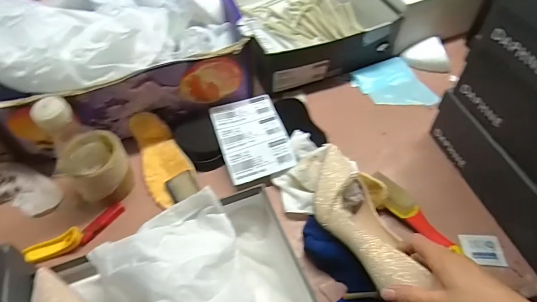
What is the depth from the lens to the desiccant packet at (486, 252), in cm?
50.6
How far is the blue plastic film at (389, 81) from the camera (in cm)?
67.7
